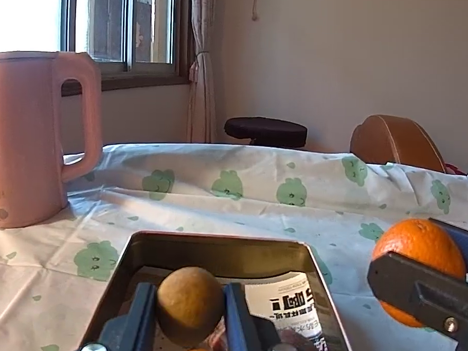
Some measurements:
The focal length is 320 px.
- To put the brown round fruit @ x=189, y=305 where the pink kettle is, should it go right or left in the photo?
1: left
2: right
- 1
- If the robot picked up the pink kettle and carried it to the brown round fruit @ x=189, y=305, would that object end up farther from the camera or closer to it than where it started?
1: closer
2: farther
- 1
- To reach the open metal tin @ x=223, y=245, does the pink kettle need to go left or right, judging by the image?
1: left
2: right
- 2
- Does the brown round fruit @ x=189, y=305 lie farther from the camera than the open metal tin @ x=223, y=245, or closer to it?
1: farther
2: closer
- 2
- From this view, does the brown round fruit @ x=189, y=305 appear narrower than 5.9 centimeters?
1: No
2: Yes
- 2
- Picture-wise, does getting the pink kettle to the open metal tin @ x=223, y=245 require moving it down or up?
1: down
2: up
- 1
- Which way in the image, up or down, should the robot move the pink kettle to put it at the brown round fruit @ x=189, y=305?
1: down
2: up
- 1
